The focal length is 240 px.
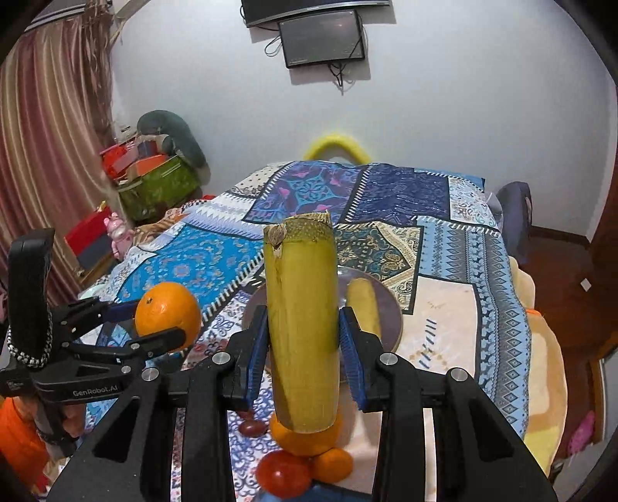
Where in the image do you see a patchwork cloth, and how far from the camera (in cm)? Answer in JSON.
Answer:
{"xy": [444, 247], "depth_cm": 34.9}

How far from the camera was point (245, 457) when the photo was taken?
167 mm

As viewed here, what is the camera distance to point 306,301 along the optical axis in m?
0.095

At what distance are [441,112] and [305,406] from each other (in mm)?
1313

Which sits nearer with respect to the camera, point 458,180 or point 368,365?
point 368,365

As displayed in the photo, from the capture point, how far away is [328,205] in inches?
19.61

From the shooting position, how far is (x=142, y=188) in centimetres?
118.7

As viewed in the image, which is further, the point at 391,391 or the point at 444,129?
the point at 444,129

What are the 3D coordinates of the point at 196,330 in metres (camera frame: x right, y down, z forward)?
(-0.090, 0.064, 0.182)

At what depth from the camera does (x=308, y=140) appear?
1218 mm

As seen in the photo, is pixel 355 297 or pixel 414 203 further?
pixel 414 203

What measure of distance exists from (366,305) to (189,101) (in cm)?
162.7

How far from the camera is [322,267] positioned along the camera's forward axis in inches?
3.87

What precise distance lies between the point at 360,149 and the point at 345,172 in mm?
738

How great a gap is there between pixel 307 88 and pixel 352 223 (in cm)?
99.3

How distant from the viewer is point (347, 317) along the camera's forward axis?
10.2cm

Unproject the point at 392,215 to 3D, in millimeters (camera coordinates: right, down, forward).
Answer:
(167, -75, 414)

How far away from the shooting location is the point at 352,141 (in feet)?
3.789
